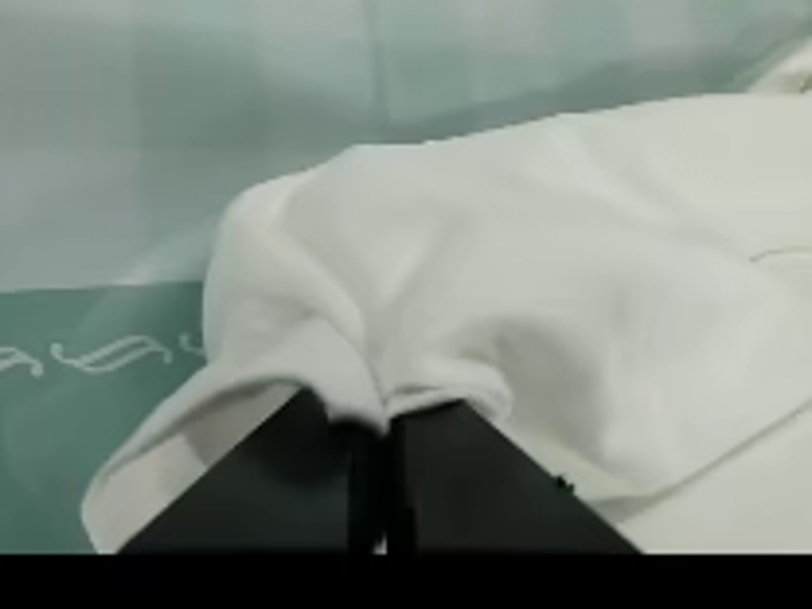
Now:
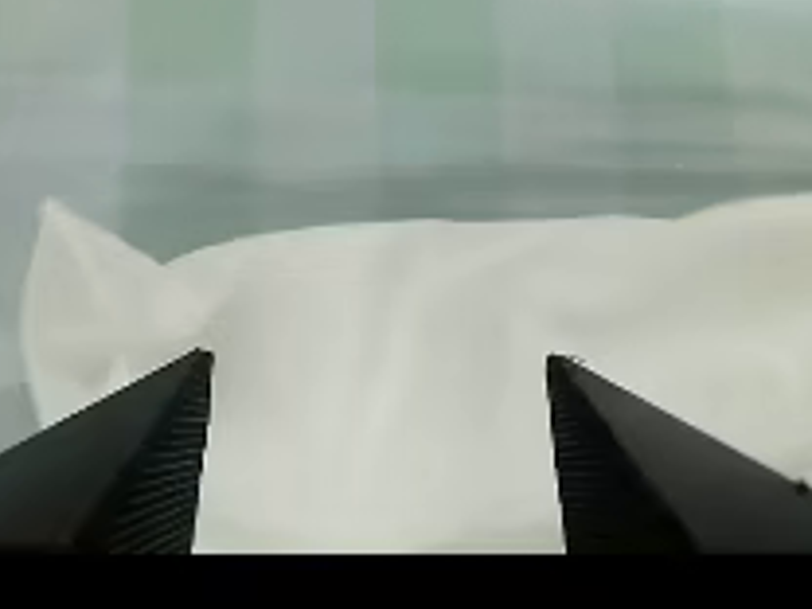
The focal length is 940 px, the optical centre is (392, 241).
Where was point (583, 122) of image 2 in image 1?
out of view
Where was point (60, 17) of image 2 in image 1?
out of view
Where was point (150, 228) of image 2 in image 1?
out of view
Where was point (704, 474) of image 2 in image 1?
on the gripper
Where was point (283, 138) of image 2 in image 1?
out of view
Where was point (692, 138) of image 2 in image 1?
out of view
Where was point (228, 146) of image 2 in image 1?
out of view
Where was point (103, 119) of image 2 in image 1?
out of view
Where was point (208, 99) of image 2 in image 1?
out of view
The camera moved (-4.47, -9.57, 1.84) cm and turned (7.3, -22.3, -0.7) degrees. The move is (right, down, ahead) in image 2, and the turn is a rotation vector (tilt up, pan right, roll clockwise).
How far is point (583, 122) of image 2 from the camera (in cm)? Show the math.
Same point in image 1: out of view, so can't triangulate
Depth by eye ~ 30.6 cm
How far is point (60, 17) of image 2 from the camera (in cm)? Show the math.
Same point in image 1: out of view, so can't triangulate
Depth by eye ~ 29.6 cm
